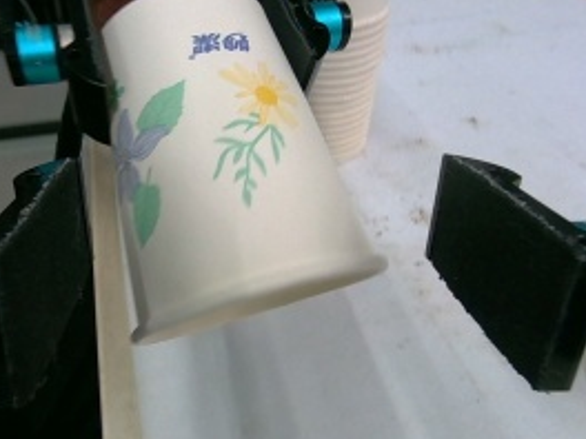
depth of the spot at (145, 116)
I need it in cm.
11.0cm
Estimate the camera's range to the spot at (231, 333). I need it in cm.
22.9cm
What's the range from the camera to the spot at (163, 295)? I need it in cm.
9.8cm
